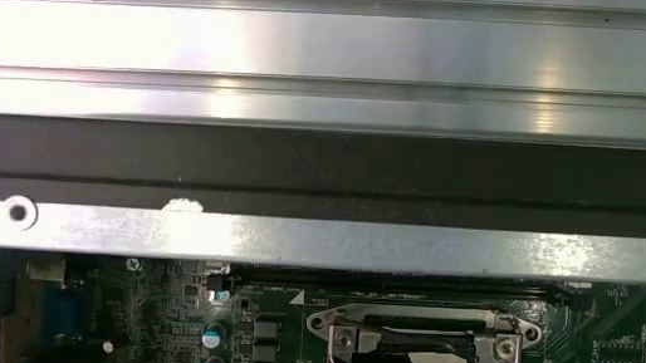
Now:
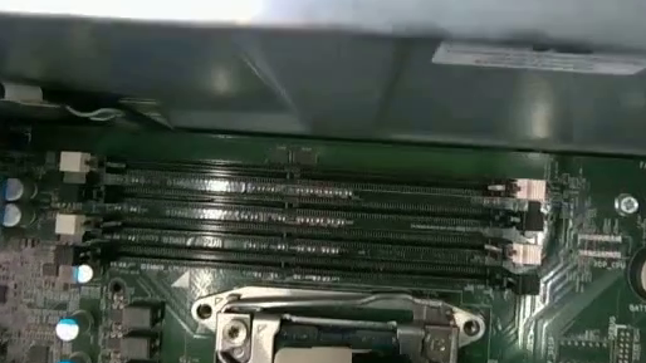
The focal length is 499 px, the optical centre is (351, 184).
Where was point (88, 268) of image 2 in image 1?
[227, 292]
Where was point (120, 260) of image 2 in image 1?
[247, 284]
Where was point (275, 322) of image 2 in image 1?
[378, 333]
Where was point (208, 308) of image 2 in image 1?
[319, 320]
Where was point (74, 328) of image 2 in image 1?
[217, 339]
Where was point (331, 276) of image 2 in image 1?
[419, 295]
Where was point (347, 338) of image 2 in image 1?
[434, 344]
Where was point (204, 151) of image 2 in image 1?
hidden
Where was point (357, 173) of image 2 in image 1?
hidden
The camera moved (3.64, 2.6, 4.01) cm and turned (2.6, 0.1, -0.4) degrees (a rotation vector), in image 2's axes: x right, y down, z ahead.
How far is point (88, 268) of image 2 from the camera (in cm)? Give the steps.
In image 1: (227, 292)
Lens distortion: small
Without the rotation = (227, 292) rotated by (-2.6, -0.1, 0.4) degrees = (224, 315)
Disparity in x = 224 - 88 = 136 px
Pixels from centre = 224 - 351 = -127 px
Depth = (focal length × move right - pixels from centre × move ahead) / disparity = (499 × 3.64 - (-127) × 4.01) / 136 = (1816.36 - (-509.27)) / 136 = 2325.63 / 136 = 17.1 cm
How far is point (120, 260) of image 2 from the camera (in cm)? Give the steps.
In image 1: (247, 284)
Lens distortion: small
Without the rotation = (247, 284) rotated by (-2.6, -0.1, 0.4) degrees = (244, 307)
Disparity in x = 244 - 120 = 124 px
Pixels from centre = 244 - 351 = -107 px
Depth = (focal length × move right - pixels from centre × move ahead) / disparity = (499 × 3.64 - (-107) × 4.01) / 124 = (1816.36 - (-429.07)) / 124 = 2245.43 / 124 = 18.1 cm
